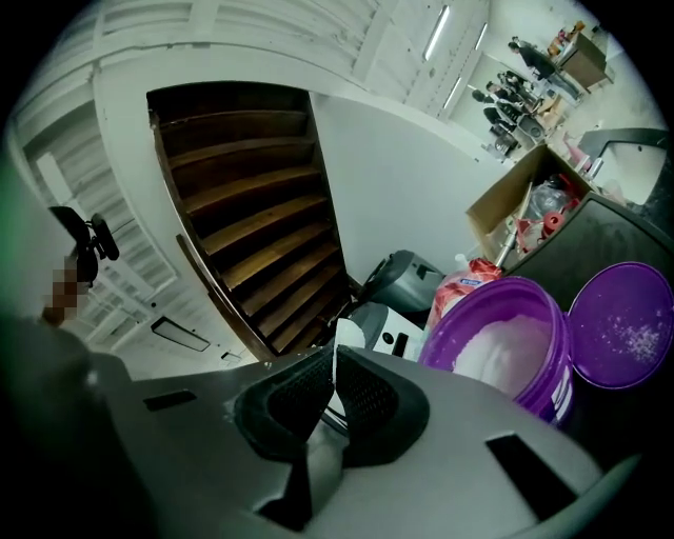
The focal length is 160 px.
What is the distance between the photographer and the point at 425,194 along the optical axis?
1.055m

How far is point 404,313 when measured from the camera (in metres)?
1.029

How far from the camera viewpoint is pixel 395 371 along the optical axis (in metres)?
0.064

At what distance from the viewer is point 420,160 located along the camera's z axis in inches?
37.73

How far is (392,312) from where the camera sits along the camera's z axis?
73.0 centimetres

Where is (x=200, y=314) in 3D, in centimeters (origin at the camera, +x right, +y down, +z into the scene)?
(-200.5, 68.6, 191.8)

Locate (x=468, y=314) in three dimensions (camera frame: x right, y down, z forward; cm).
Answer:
(19.1, 6.6, 18.4)

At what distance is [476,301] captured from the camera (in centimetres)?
17.3

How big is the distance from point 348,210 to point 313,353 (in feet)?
5.209

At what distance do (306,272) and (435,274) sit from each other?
112.2 centimetres

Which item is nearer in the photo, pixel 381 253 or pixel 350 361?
pixel 350 361

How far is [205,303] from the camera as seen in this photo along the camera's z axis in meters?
1.897

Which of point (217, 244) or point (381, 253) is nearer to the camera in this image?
point (217, 244)

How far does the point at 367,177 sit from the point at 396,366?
1.475m

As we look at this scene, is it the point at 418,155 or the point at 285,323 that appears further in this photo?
the point at 285,323

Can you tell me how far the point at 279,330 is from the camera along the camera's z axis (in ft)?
4.775

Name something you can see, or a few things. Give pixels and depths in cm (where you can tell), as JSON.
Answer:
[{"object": "open cardboard box", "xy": [506, 205]}, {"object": "thin white scoop", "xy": [344, 337]}, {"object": "purple tub", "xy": [476, 321], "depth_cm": 17.9}]

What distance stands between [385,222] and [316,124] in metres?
1.156
